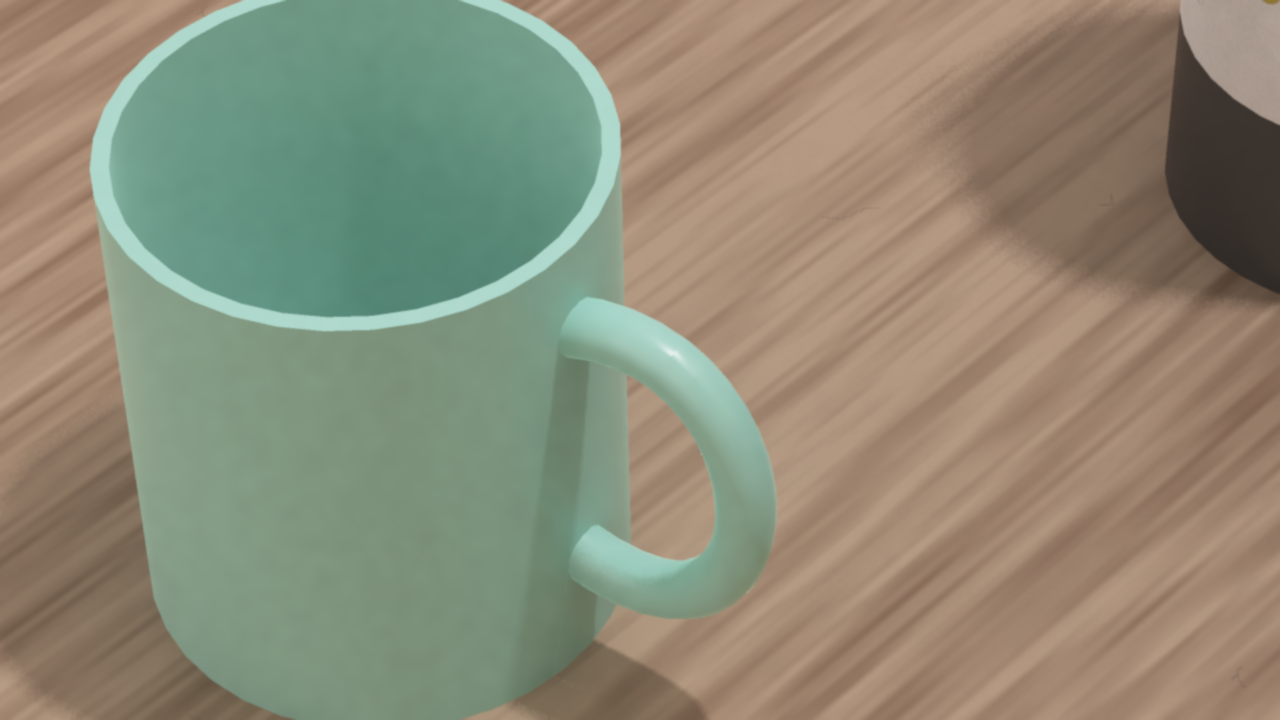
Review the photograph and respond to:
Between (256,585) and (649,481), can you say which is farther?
(649,481)

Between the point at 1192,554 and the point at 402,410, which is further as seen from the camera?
the point at 1192,554

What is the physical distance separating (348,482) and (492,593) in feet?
0.13

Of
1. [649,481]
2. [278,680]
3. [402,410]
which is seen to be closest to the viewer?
[402,410]

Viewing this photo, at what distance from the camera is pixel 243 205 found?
0.71m

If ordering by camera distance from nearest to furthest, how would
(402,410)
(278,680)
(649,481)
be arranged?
(402,410) → (278,680) → (649,481)

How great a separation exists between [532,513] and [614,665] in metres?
0.04

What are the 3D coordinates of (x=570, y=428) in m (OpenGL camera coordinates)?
(-0.011, -0.011, -0.662)

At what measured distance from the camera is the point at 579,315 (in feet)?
2.11

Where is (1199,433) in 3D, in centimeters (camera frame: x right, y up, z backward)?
(10.1, -1.3, -73.7)

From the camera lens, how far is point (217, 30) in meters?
0.68

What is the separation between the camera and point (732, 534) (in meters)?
0.65

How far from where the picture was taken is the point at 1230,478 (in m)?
0.73

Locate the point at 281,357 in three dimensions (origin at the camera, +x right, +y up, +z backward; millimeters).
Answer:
(-55, 0, -629)

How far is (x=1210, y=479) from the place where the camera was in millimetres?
728

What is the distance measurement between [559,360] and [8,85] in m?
0.20

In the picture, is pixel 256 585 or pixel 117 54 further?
pixel 117 54

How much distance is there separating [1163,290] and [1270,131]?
41 mm

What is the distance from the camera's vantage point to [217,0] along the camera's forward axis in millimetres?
829

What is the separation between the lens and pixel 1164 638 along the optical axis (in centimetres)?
70.2

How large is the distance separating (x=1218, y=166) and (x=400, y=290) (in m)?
0.15

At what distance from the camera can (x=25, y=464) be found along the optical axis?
736 millimetres

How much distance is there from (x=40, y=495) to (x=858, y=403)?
14.9 centimetres
